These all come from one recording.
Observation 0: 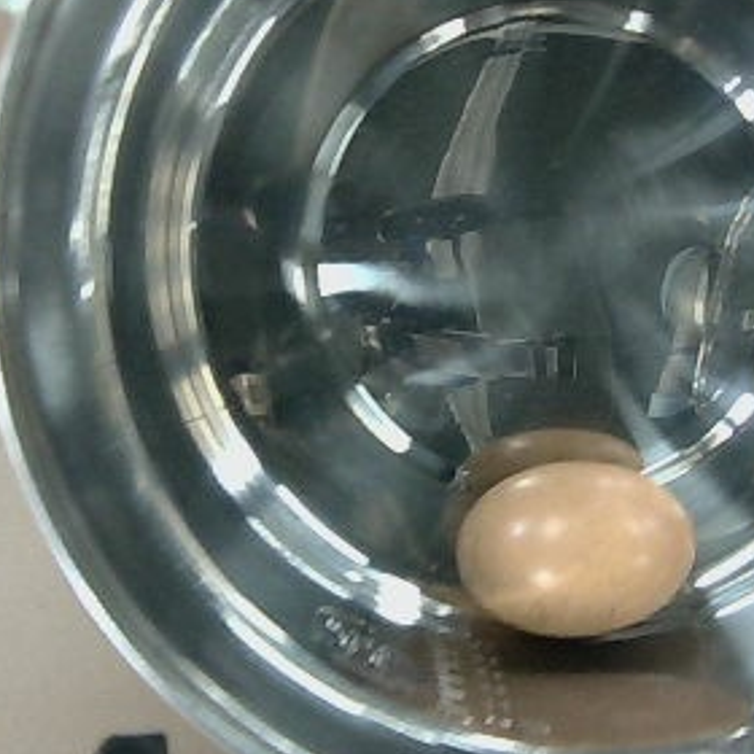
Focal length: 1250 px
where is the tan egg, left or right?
right
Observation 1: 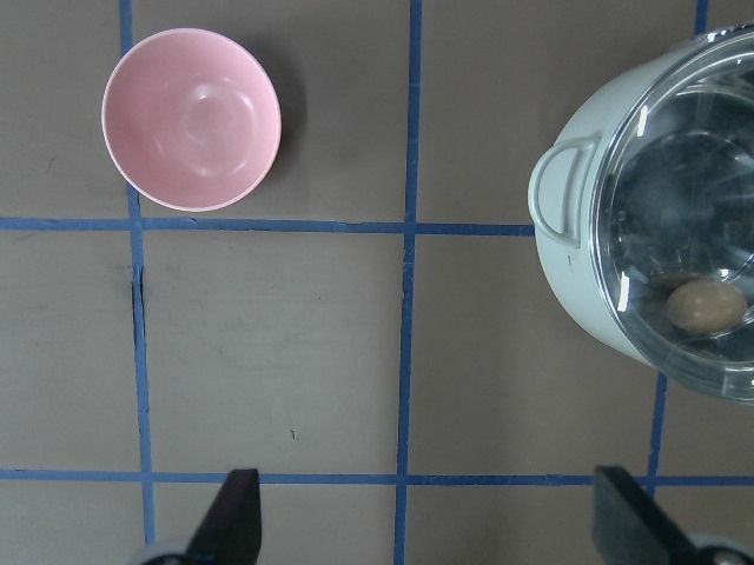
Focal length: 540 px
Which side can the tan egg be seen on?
right
